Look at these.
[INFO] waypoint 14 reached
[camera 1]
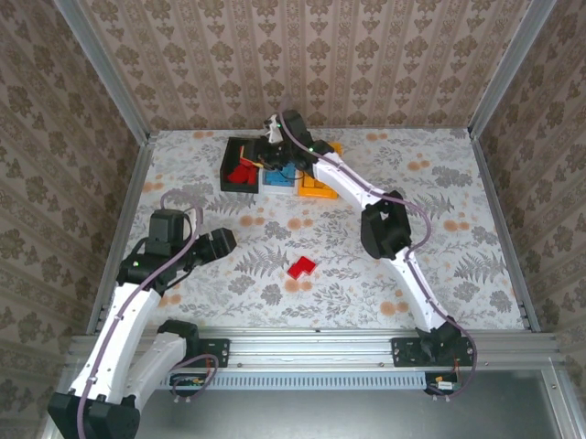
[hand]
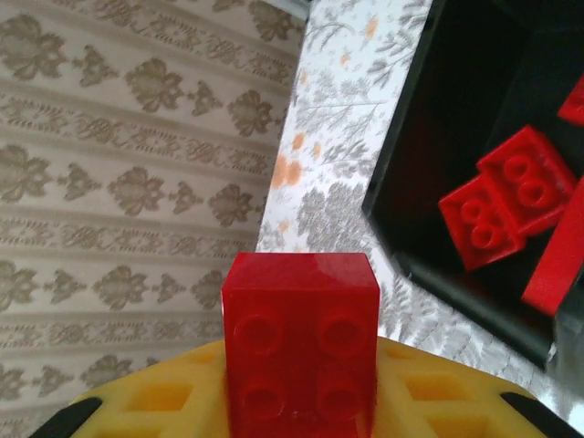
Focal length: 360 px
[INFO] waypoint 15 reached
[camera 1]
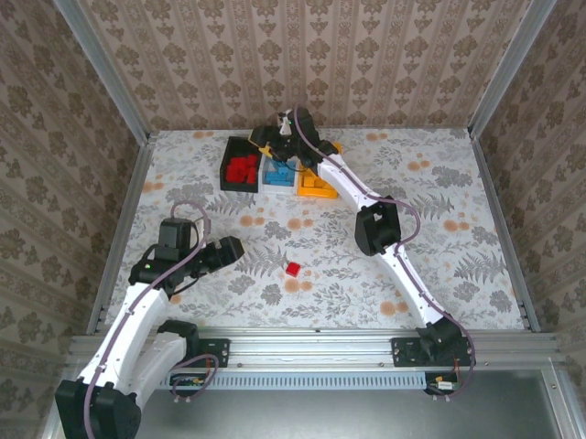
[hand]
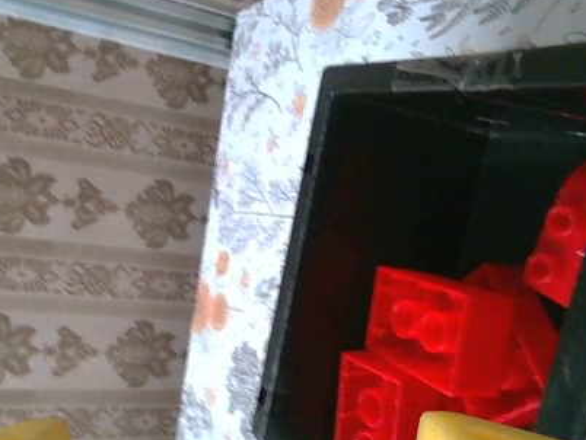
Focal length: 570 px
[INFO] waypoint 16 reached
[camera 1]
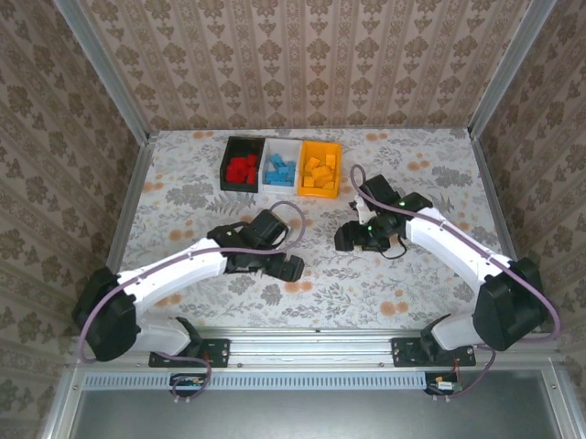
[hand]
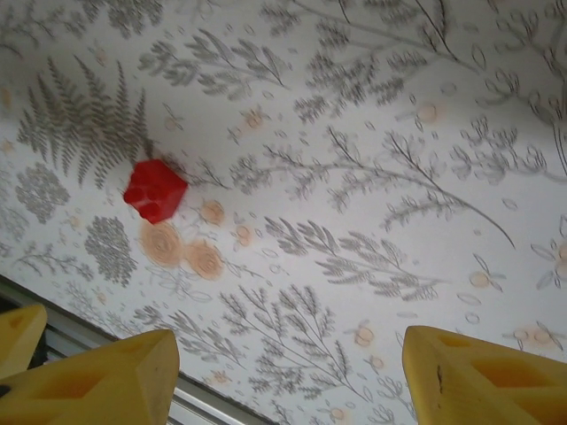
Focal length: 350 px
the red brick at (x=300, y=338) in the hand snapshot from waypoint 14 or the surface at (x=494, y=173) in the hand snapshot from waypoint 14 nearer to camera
The red brick at (x=300, y=338) in the hand snapshot from waypoint 14.
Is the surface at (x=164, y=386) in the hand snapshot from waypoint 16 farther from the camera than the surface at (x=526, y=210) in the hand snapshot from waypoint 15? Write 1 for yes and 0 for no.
0
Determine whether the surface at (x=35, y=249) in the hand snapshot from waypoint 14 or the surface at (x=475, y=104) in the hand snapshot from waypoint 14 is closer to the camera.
The surface at (x=475, y=104) in the hand snapshot from waypoint 14.
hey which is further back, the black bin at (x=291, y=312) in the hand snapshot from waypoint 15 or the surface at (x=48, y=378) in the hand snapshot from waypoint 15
The surface at (x=48, y=378) in the hand snapshot from waypoint 15.
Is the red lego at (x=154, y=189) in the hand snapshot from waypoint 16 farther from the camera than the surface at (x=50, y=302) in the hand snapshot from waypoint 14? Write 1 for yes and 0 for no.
0
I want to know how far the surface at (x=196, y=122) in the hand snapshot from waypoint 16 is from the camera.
~22.3 centimeters.
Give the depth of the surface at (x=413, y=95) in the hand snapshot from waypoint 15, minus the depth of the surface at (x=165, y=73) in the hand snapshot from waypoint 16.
-5.5 centimeters.
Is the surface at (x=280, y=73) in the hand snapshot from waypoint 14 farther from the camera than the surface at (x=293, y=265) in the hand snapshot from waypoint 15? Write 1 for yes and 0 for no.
1
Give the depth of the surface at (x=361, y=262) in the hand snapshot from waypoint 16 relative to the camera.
~20.2 centimeters.
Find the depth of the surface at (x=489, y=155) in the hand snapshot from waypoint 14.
~20.2 centimeters.
